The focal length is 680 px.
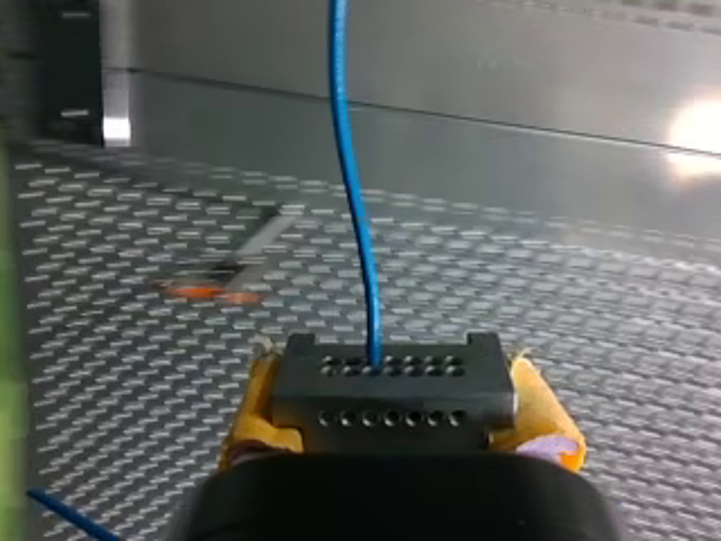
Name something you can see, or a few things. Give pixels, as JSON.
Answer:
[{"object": "black connector", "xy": [393, 384]}]

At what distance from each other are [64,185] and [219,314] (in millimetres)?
134

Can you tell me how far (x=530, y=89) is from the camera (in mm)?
416

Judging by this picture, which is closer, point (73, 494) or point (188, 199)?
point (188, 199)

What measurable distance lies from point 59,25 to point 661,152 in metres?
0.381

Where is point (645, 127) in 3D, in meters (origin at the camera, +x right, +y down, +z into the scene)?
(0.174, -0.087, 0.414)

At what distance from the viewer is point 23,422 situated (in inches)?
20.91

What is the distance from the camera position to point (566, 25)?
403mm

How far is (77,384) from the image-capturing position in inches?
20.27

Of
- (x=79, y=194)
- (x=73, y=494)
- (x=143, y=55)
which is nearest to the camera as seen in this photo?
(x=143, y=55)

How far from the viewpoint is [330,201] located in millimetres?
451

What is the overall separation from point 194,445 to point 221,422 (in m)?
0.031

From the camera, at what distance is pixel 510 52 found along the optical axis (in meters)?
0.411

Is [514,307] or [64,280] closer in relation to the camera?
[514,307]

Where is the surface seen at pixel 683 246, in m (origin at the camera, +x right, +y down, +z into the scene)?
(0.208, -0.015, 0.432)

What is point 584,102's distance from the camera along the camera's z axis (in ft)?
1.358

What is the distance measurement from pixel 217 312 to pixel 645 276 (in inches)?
11.52

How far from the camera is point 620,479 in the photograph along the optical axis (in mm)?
483
